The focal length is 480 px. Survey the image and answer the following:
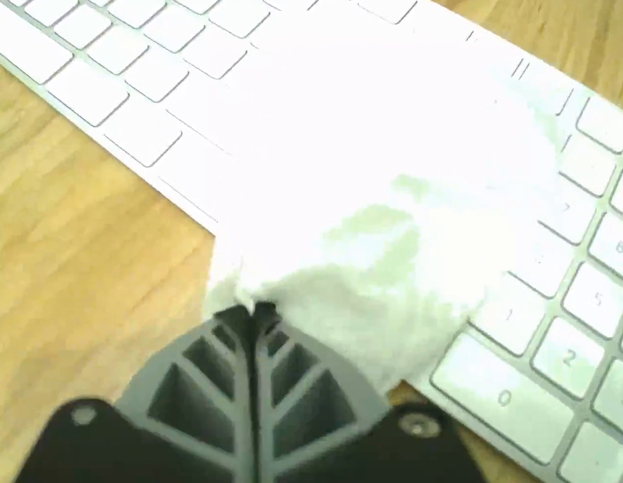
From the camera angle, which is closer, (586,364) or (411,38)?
(586,364)

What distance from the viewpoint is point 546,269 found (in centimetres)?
13.3

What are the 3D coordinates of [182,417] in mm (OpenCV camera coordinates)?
(-23, 33, 87)

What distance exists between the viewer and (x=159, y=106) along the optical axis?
143 mm

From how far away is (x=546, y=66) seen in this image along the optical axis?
0.157 metres

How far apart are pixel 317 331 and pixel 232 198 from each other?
44mm

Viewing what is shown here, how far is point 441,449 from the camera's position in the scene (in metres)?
0.069

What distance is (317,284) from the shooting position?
12.6cm

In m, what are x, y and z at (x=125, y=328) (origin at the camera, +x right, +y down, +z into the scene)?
(-0.048, 0.023, 0.122)

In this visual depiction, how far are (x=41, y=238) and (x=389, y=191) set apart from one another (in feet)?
0.330

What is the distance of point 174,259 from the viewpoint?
13.0cm

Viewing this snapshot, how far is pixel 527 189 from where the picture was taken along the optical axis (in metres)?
0.140

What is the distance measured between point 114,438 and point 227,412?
1.8cm

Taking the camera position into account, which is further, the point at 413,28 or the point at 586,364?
the point at 413,28

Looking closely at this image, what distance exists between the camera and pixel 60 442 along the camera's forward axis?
0.214ft

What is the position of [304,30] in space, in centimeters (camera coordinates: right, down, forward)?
(-0.1, -7.1, 15.6)

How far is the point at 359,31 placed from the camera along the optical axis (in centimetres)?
15.7

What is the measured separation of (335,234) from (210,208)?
0.035 m

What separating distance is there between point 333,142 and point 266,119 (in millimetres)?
22

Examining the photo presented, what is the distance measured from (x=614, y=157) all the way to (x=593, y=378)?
0.069 meters

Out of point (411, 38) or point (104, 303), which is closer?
point (104, 303)
